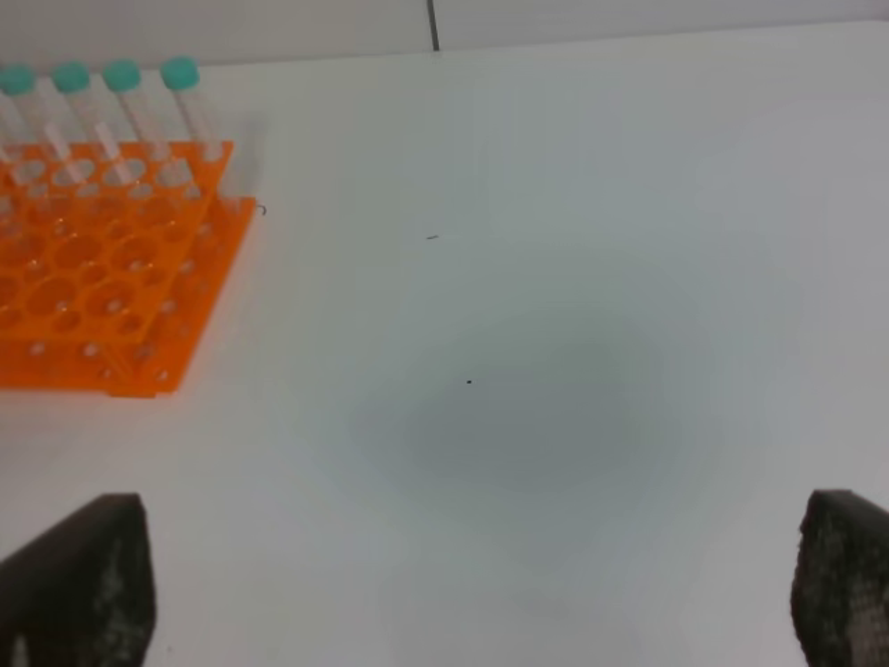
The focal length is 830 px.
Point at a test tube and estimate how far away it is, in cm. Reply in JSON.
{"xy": [70, 77], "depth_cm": 50.6}
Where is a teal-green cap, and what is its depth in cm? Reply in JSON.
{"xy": [181, 75], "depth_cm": 49.2}
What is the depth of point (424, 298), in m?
0.517
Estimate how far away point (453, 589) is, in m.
0.391
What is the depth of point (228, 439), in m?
0.463
